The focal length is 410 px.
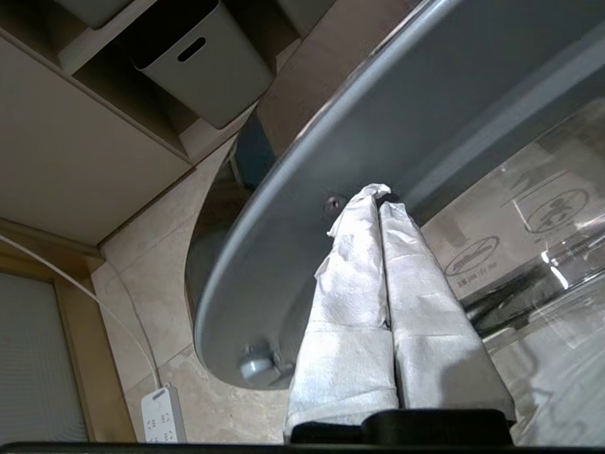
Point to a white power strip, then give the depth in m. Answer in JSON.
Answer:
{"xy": [162, 412], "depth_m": 1.061}

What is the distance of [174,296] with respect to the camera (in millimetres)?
1178

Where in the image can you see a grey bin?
[207, 57]

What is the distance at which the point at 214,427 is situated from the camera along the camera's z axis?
1.00 metres

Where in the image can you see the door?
(439, 95)

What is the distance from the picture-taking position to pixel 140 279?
1258 millimetres

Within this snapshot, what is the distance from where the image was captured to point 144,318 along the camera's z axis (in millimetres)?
1206
